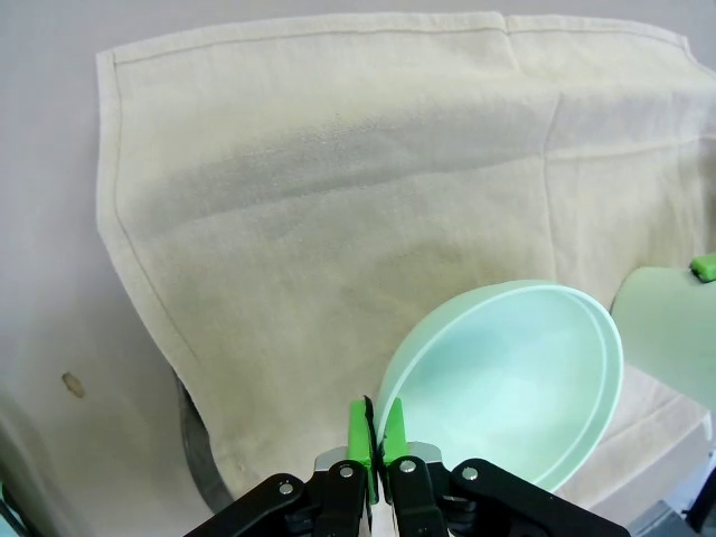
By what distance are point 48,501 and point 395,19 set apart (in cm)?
32.6

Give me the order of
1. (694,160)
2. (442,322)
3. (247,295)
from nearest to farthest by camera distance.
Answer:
(442,322) < (247,295) < (694,160)

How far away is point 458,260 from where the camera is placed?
7.72 inches

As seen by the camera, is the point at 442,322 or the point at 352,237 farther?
the point at 352,237

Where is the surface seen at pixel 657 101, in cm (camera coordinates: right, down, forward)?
(23.0, -13.3, 22.4)

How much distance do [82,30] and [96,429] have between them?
0.188 m

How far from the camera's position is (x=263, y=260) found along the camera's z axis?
0.170m

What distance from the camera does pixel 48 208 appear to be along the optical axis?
137 millimetres

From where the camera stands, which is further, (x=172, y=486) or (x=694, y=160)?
(x=694, y=160)

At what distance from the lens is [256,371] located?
181 mm

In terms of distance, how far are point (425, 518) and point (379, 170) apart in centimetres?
13.9

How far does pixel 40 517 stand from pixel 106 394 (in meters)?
0.123

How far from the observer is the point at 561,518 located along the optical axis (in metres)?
0.073

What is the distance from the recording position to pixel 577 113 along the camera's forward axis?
0.201 m

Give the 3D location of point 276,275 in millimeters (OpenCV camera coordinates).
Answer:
(-33, -1, 173)

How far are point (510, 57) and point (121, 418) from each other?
0.896ft

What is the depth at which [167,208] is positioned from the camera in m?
0.153

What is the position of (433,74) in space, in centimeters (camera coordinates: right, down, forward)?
(3.8, -9.5, 17.2)

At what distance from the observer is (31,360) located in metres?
0.149

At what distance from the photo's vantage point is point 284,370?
18.4 cm

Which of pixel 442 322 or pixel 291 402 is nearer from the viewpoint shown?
pixel 442 322

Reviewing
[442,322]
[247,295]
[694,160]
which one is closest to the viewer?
[442,322]

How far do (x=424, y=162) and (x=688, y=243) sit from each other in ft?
0.878
